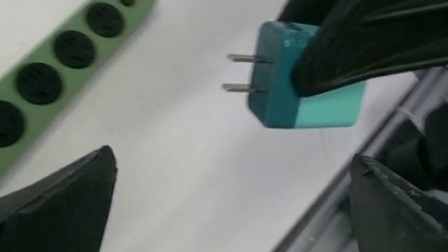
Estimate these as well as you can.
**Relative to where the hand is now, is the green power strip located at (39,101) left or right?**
left

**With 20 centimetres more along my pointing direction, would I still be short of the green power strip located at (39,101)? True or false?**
false

